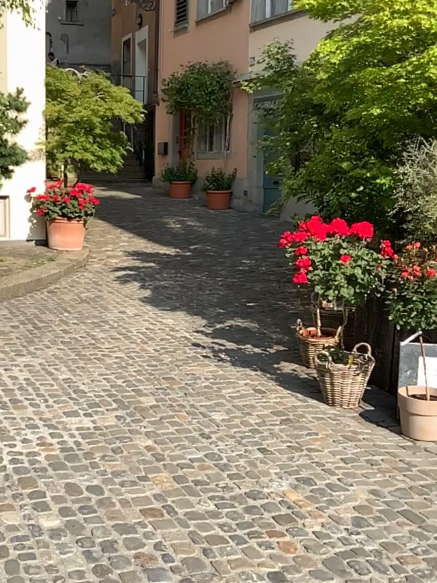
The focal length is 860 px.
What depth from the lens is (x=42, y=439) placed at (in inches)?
168

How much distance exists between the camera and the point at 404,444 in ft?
15.0

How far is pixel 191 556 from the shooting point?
317 cm

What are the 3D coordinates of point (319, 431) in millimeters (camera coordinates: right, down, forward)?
(551, 769, 4719)

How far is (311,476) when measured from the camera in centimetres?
404

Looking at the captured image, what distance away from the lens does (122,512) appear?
11.5 feet

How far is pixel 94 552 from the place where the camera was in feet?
10.3

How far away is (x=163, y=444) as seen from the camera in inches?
171

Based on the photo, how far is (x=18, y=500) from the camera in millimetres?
3528

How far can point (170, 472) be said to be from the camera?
3970 mm
